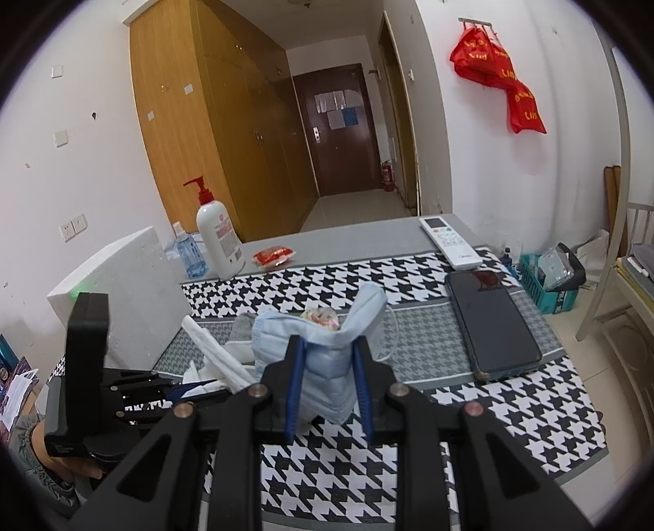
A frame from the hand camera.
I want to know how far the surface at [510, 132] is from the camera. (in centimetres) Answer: The depth is 87.5 centimetres.
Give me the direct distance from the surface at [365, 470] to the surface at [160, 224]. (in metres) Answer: About 1.851 metres, straight-line.
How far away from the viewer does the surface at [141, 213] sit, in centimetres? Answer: Estimated at 127.1 centimetres.
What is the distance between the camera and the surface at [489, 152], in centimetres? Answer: Approximately 96.9 centimetres.
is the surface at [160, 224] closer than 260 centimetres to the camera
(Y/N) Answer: Y.
